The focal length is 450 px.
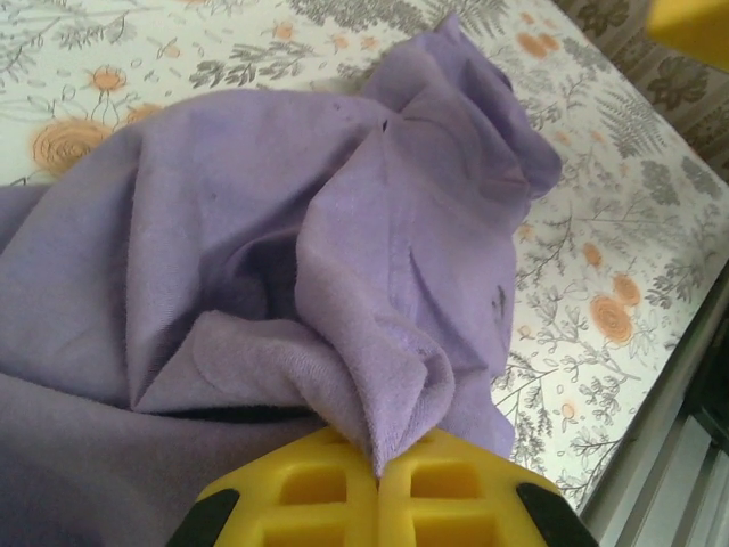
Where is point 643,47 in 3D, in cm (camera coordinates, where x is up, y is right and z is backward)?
(29.9, 36.2, -57.8)

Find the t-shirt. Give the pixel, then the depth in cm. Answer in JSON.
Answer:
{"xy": [285, 228], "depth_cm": 18.5}

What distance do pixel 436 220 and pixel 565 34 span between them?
1.607ft

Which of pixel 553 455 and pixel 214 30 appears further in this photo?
pixel 214 30

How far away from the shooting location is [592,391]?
289 mm

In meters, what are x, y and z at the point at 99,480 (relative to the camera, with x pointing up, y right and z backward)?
(-0.058, -0.076, -0.123)

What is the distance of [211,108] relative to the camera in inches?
7.37

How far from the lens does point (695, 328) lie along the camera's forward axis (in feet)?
1.211

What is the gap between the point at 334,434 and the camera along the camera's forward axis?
82 millimetres

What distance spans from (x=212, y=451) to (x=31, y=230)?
10.2 centimetres

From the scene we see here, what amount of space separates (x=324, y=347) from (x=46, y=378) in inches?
4.07

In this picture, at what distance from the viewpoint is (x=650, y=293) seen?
365mm

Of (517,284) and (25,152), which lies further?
(517,284)

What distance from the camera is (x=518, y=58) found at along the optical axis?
46.5cm

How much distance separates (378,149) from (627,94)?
497 mm

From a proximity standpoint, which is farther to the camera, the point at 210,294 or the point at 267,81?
the point at 267,81

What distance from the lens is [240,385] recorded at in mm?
103

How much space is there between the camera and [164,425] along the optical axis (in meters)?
0.120
